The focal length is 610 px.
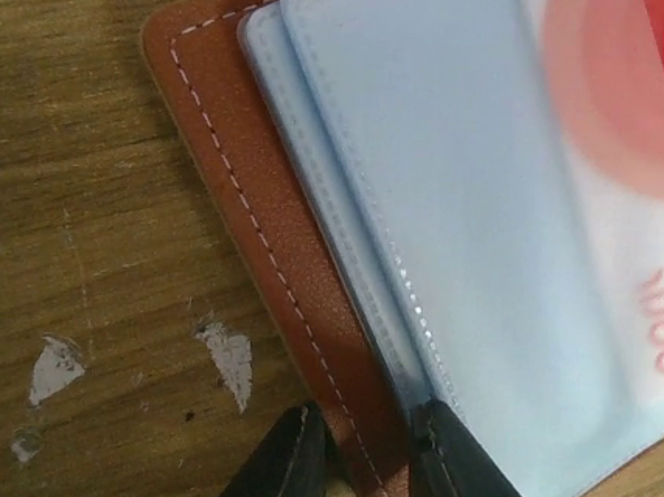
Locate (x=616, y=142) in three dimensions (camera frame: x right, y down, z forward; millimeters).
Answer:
(43, -16, 90)

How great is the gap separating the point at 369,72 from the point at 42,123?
4.4 cm

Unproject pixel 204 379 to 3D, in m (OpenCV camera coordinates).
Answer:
(-0.019, 0.020, 0.093)

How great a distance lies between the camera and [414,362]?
0.09 metres

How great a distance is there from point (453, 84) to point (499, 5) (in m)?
0.01

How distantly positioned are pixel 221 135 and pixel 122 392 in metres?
0.04

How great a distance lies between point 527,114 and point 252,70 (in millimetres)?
39

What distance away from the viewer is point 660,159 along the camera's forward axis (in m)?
0.09

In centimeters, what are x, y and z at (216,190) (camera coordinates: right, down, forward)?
(-1.6, -0.8, 8.5)

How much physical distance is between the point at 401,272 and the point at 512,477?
40mm

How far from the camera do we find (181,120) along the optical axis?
8.2 cm

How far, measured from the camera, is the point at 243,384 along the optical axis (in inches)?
3.73

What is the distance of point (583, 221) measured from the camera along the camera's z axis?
3.57 inches

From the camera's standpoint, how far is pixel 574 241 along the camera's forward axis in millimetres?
91

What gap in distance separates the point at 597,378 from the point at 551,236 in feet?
0.09

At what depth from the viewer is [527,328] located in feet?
0.30

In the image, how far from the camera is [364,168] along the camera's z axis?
0.08 m

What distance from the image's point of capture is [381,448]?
9.6 cm
